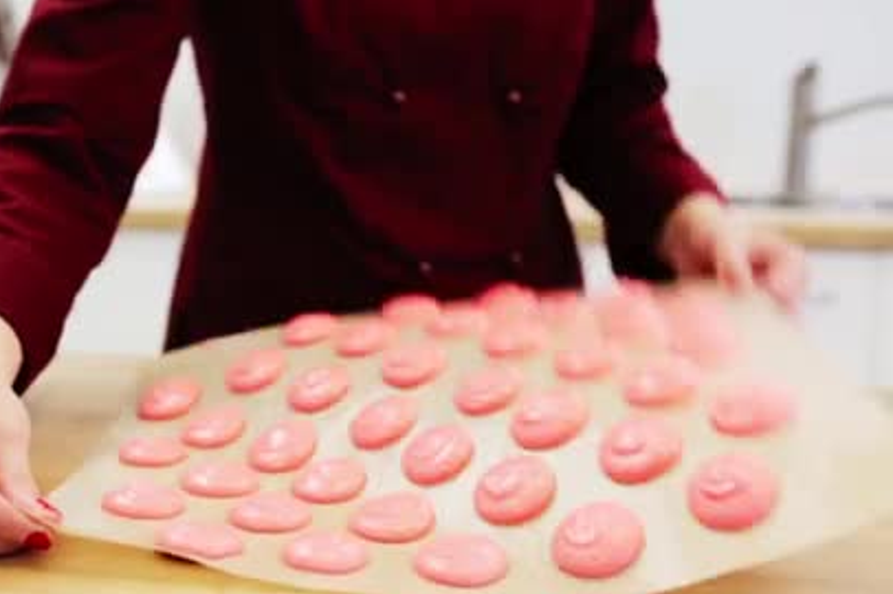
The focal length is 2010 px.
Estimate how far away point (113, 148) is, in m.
1.13
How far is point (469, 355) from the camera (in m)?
1.04
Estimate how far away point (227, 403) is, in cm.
104.9
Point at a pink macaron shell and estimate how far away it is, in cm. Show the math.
Position in the image: (733, 493)
Edge pixels: (689, 502), (777, 482)
Apparent span = √((777 − 689)² + (502 − 482)²) = 90 px
Actual span ≈ 4.0 cm
Depth = focal length × actual span ÷ apparent span = 2010 × 4.0 ÷ 90 = 89.3 cm
